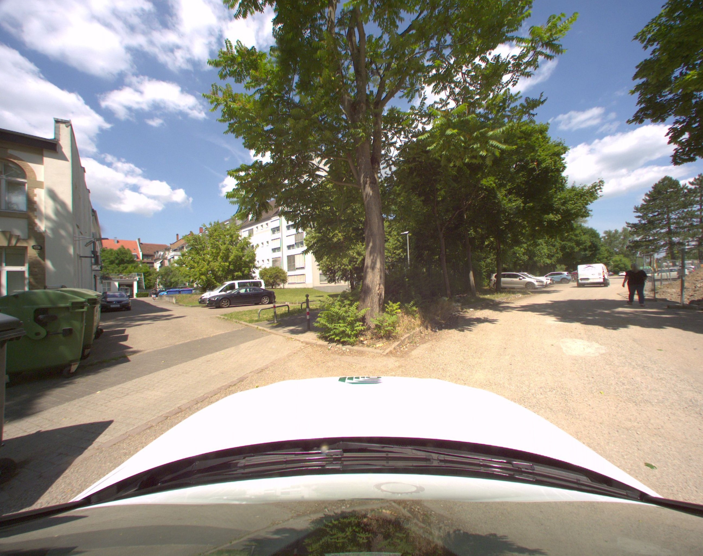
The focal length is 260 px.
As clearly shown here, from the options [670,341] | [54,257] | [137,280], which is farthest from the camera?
[137,280]

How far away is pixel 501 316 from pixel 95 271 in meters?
31.3

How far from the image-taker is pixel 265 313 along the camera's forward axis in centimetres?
1160

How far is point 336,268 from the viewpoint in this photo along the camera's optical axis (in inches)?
866

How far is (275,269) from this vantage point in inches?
1440

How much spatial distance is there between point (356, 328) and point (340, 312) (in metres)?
0.54

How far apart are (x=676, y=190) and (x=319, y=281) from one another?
209 ft

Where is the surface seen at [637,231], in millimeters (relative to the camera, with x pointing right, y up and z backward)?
(52261, 8178, -48969)

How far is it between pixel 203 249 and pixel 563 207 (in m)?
31.4

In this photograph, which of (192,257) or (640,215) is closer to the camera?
(192,257)

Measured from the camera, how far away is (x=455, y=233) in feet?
55.2

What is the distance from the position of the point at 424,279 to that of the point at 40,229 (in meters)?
16.1

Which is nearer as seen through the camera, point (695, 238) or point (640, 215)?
point (695, 238)

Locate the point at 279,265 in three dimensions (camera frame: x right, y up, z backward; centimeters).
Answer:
(-1268, 175, -4313)

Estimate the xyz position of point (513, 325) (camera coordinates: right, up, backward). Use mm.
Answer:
(4395, -1341, -7356)

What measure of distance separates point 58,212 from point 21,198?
1454 mm

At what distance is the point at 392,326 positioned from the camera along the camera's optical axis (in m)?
5.90

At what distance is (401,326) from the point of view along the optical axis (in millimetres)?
6102

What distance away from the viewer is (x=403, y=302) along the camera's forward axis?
846 cm

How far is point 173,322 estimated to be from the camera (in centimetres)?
1053

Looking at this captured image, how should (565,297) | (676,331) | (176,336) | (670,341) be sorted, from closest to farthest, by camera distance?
(670,341) < (676,331) < (176,336) < (565,297)

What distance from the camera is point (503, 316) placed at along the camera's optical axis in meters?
8.87

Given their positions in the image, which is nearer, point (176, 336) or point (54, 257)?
point (176, 336)
